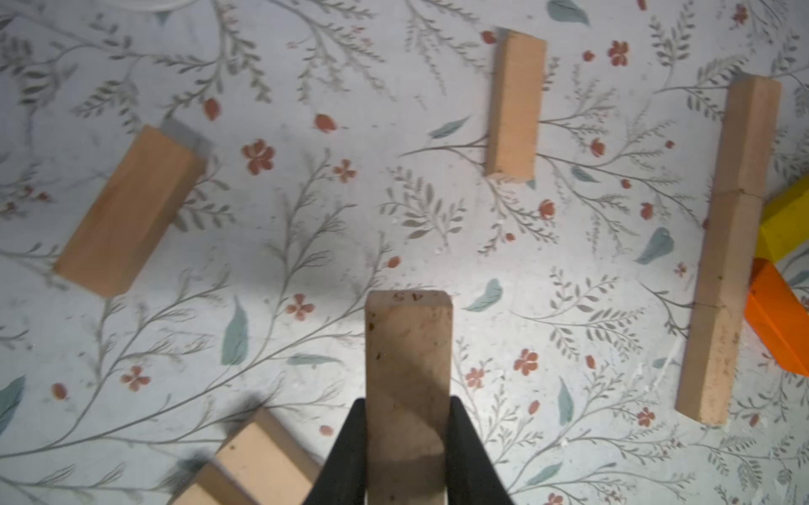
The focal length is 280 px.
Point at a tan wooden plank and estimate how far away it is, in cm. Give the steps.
Position in the image: (113, 240)
Opposite edges: (84, 286), (176, 143)
Size in the image = √((176 − 84)² + (286 − 143)²) = 170 px
Real size ≈ 7.4 cm
Depth = focal length × real size / size in the image = 280 × 7.4 / 170 = 12.2 cm
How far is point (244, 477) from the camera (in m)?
0.140
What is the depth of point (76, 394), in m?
0.139
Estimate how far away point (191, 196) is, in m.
0.146
